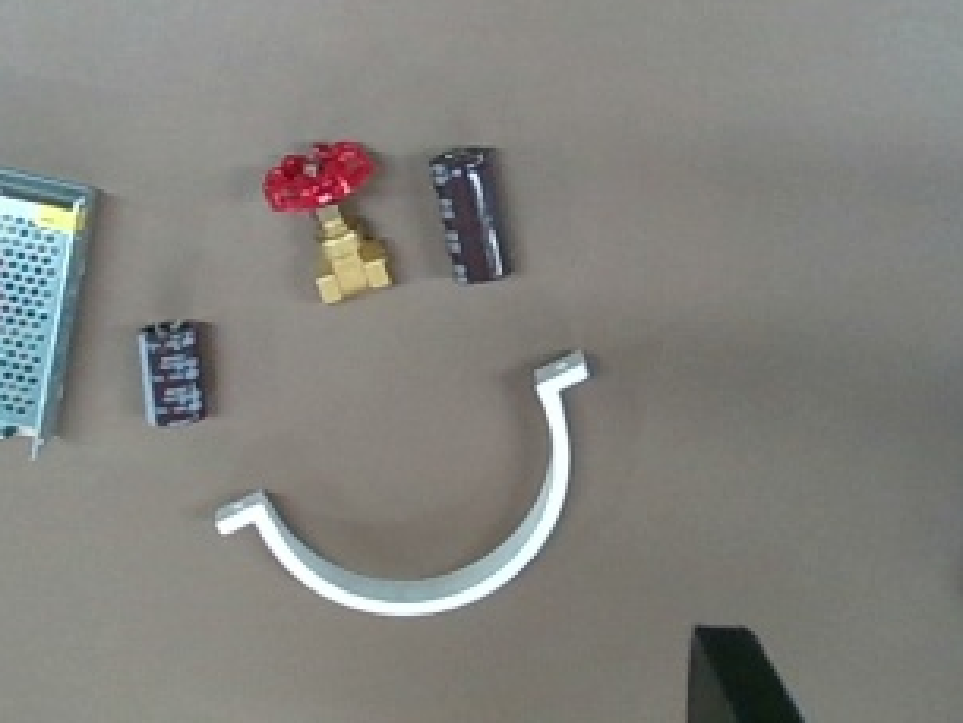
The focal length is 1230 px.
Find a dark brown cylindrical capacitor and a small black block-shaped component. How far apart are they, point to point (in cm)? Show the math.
Dark brown cylindrical capacitor: at (462, 172), depth ≈ 57.3 cm
Small black block-shaped component: at (175, 345), depth ≈ 58.8 cm
Difference across the image ≈ 16.0 cm
Depth difference = 58.8 − 57.3 = 1.5 cm
Straight-line distance = √(difference across the image² + depth difference²) = √(16.0² + 1.5²) = 16.1 cm
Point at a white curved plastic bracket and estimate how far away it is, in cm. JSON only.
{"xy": [440, 595], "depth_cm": 61.4}
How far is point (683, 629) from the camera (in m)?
0.64
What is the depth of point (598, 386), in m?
0.61
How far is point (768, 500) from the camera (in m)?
0.62
